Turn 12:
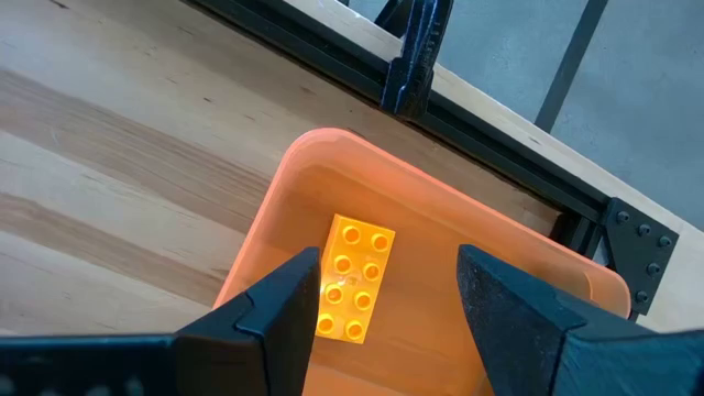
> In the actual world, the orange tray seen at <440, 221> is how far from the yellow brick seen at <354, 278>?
0.068 metres.
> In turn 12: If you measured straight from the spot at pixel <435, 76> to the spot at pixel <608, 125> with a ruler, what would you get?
1.418 metres.
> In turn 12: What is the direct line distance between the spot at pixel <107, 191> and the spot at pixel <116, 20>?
0.086 metres.
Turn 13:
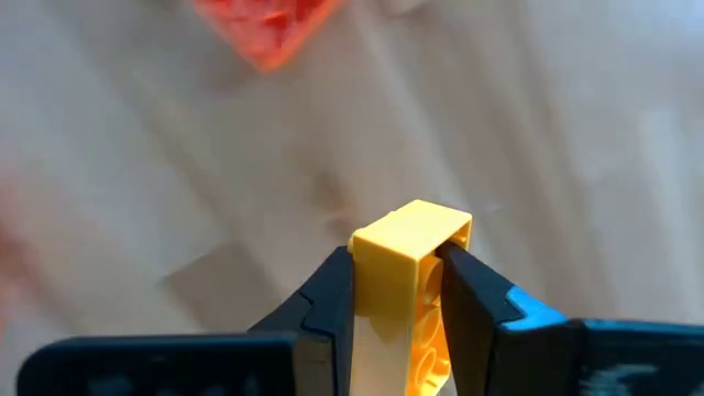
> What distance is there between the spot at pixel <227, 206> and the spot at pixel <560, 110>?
0.147 metres.
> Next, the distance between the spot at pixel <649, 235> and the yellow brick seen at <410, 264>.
0.168 metres.
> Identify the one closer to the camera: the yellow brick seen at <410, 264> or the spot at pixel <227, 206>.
The yellow brick seen at <410, 264>.
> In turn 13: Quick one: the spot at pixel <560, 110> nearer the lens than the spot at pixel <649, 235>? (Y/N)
Y.
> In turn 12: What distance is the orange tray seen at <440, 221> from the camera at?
0.221 metres.
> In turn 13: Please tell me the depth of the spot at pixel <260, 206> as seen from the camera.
0.146 metres.
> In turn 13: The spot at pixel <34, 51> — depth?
0.119 metres.
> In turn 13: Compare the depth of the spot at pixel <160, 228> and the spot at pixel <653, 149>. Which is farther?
The spot at pixel <653, 149>.
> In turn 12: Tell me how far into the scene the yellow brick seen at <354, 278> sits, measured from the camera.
0.189 metres.
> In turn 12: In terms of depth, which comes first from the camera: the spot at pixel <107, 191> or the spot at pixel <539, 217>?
The spot at pixel <107, 191>.
